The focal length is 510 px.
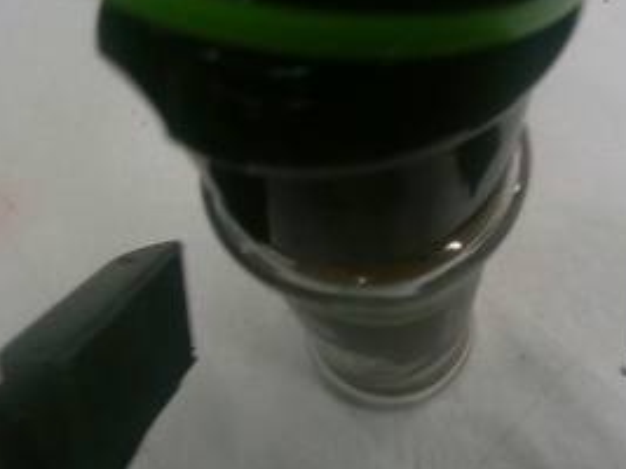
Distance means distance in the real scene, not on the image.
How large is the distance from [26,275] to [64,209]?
0.077 feet

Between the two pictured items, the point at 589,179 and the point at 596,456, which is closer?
the point at 596,456

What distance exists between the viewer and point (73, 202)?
17.3cm

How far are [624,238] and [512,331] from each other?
4.3cm

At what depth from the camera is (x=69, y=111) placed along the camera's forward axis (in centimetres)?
19.4

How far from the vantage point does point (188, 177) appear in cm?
17.0

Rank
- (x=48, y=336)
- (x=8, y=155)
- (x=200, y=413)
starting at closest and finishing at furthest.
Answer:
1. (x=48, y=336)
2. (x=200, y=413)
3. (x=8, y=155)

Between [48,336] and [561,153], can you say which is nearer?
[48,336]

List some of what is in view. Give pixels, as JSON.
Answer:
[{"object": "bottle", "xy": [385, 188]}]

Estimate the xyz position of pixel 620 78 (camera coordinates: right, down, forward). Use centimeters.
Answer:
(10.1, -5.2, 15.8)

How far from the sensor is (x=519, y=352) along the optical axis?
0.124 metres

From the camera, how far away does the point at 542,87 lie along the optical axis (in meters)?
0.162

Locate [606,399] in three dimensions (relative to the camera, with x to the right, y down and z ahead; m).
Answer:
(0.070, 0.040, 0.115)

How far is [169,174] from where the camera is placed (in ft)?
0.563

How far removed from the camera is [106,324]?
71mm

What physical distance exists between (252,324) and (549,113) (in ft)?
0.371

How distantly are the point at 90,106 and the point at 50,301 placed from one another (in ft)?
0.246

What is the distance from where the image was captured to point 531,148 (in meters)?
0.151
